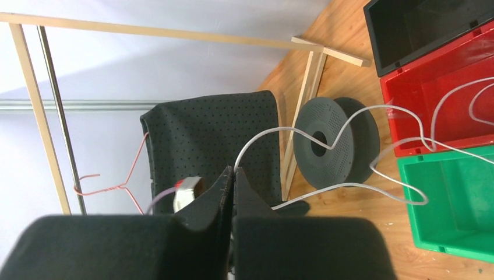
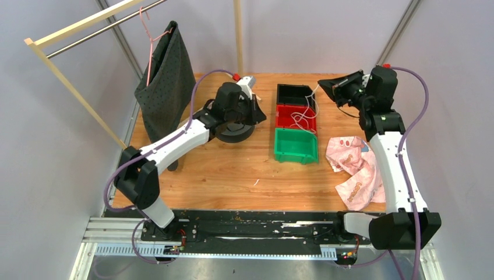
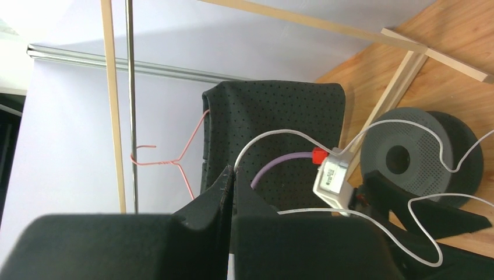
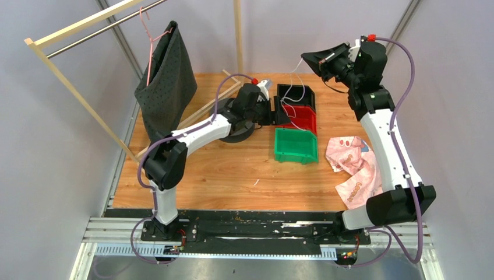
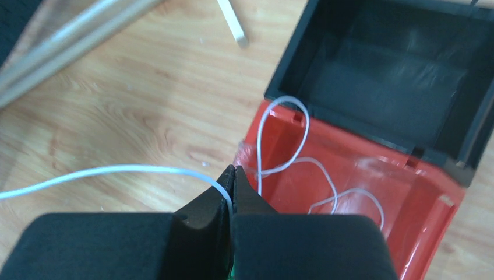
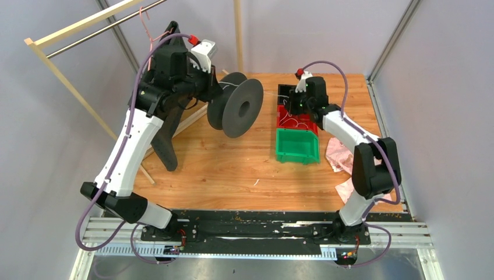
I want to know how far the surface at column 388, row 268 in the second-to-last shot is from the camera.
3.0 cm.
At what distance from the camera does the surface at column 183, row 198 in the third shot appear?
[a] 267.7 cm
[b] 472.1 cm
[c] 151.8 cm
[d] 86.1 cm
d
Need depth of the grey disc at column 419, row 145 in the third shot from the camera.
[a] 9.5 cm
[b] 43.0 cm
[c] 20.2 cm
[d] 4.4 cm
b
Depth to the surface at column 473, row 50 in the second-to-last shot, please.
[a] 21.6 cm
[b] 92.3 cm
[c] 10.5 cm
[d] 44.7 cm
a
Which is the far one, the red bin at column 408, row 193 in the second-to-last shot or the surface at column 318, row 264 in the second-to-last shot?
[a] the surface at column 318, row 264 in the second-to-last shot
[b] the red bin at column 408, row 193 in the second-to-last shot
b
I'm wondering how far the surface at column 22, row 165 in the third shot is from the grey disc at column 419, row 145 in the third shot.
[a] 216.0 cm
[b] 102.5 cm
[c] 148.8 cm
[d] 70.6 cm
b
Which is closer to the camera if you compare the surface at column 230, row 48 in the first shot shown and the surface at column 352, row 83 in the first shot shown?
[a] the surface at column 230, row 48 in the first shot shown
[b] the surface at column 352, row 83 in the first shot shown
b
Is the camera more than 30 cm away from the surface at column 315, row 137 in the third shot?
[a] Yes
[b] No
a
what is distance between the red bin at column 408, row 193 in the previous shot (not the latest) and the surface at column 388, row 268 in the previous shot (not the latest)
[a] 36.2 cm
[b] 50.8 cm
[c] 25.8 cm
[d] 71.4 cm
c
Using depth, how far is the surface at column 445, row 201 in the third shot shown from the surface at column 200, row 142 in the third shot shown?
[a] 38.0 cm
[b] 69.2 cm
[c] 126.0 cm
b
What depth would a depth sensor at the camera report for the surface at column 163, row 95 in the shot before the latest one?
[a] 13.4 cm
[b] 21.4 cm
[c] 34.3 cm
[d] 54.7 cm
c
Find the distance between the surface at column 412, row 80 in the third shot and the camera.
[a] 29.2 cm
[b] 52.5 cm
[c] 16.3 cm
b
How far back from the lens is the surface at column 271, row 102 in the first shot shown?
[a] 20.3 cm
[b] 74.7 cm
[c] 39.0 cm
b
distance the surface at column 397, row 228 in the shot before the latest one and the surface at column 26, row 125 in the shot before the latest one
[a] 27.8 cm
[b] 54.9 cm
b
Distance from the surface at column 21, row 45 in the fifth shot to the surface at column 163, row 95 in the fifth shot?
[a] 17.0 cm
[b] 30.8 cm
b
